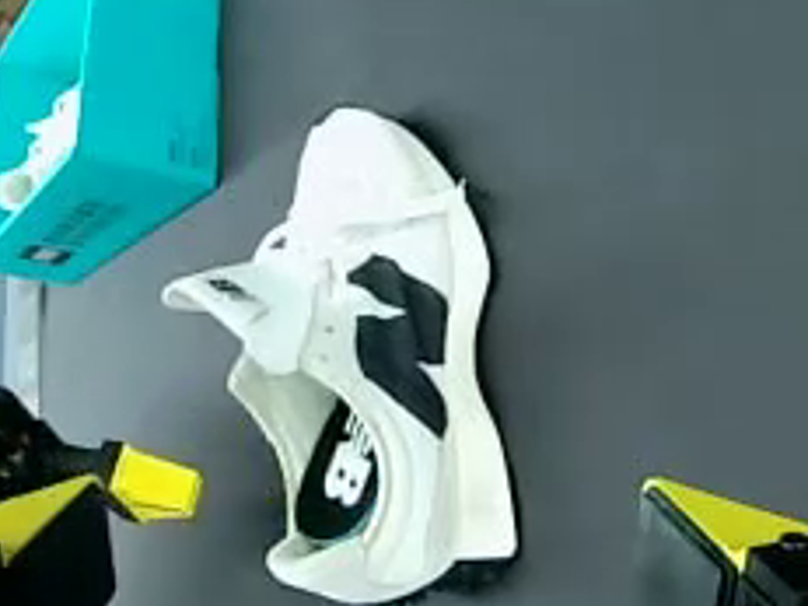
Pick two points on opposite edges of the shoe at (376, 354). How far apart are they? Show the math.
True span ≈ 13.5 cm
Opposite edges: (247, 405), (482, 313)
Span in the image = √((482 − 247)² + (405 − 313)²) = 252 px
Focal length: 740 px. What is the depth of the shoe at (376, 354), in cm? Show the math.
Distance = focal length × true span ÷ span in the image = 740 × 13.5 ÷ 252 = 39.6 cm
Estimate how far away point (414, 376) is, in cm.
36.7
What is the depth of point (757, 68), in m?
0.310
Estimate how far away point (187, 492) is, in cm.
33.3
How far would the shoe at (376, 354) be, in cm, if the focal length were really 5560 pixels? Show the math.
Distance = focal length × true span ÷ span in the image = 5560 × 13.5 ÷ 252 = 297.9 cm
